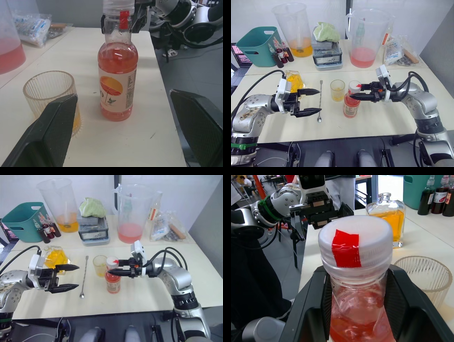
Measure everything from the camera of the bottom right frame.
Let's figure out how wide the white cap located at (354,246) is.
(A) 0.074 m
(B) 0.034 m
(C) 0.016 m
(B) 0.034 m
